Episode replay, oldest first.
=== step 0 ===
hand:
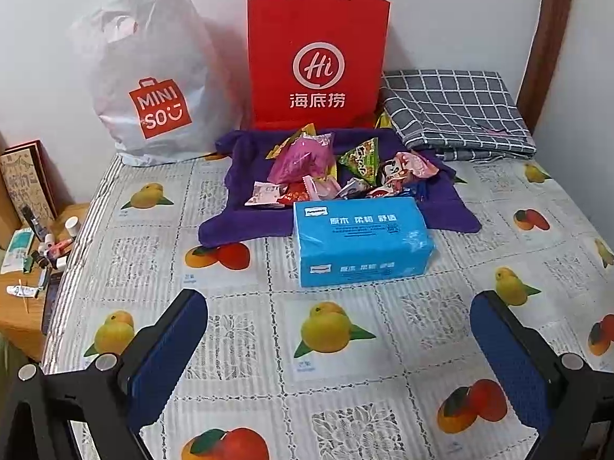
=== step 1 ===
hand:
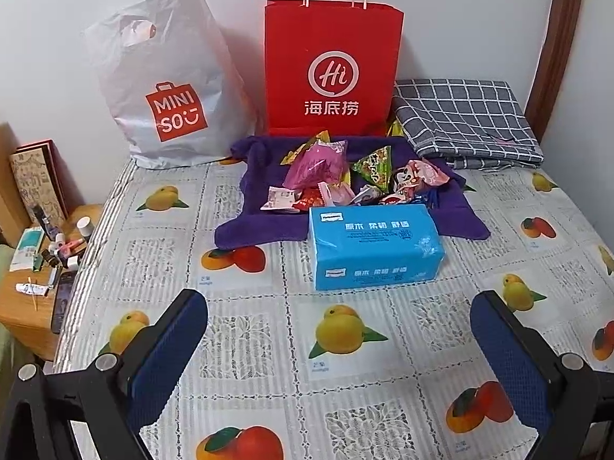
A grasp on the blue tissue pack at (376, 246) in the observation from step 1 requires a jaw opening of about 0.103 m.
